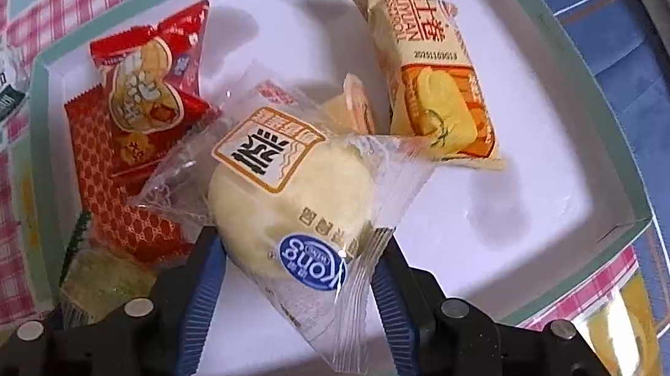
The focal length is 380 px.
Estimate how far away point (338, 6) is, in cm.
21.3
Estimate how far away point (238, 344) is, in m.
0.163
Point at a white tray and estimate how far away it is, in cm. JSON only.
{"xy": [508, 240], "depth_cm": 15.9}
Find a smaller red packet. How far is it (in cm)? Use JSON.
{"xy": [146, 65], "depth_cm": 15.5}
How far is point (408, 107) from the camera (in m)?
0.149
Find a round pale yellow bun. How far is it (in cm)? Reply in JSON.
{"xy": [331, 181], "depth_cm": 10.5}
